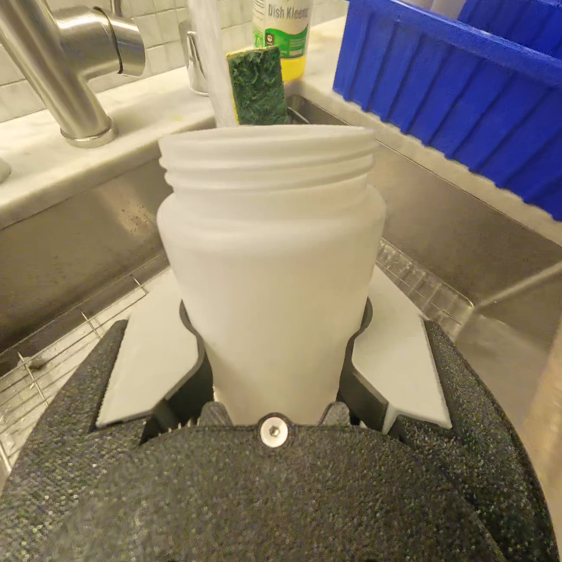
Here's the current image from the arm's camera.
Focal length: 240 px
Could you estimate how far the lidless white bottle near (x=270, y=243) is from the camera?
5.1 cm.

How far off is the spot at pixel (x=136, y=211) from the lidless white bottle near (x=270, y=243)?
32.6 cm.

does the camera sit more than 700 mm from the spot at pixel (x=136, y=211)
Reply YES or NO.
NO.

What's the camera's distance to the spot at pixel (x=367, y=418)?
7.0 cm.

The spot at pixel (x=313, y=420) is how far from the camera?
9.9 cm.

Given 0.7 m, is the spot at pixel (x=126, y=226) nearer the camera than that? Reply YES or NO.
YES.

